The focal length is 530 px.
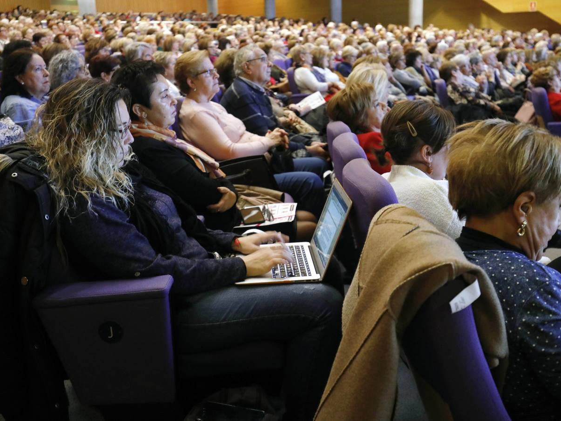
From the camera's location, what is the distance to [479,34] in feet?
47.0

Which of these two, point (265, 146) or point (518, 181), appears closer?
point (518, 181)

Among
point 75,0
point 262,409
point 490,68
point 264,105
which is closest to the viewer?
point 262,409

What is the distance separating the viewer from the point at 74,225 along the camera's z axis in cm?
139

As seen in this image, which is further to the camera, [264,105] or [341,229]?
[264,105]

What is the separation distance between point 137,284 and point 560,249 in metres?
2.61

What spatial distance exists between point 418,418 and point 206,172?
1.34 meters

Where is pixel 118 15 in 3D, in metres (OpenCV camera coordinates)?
(-5.68, -6.82, 18.45)

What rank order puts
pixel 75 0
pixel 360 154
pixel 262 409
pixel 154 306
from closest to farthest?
1. pixel 154 306
2. pixel 262 409
3. pixel 360 154
4. pixel 75 0

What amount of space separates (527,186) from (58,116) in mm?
1189

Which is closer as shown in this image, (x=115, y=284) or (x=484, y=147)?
(x=484, y=147)

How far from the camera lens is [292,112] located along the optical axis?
13.4 ft

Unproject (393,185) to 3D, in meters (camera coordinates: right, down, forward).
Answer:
(0.40, -0.09, 1.89)

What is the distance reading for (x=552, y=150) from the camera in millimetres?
1124

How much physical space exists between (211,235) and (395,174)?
712 millimetres

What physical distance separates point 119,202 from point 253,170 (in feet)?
4.04

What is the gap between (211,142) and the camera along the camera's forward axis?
2913 mm

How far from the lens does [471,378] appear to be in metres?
0.81

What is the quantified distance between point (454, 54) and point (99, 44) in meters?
4.71

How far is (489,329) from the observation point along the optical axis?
2.77ft

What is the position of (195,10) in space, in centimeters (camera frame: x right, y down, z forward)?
(-398, -935, 2483)

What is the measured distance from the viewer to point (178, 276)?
1.51 metres

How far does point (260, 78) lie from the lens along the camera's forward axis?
12.7 feet
